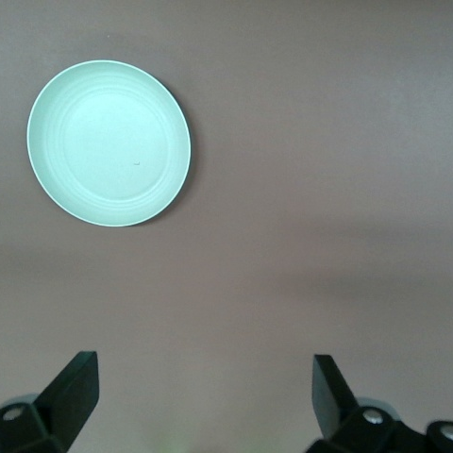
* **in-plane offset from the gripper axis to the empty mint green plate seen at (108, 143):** 16.5 centimeters left and 13.8 centimeters up
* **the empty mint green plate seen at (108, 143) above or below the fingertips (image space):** above
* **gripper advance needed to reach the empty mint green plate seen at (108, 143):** 38.1 centimeters
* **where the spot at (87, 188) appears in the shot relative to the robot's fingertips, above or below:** above
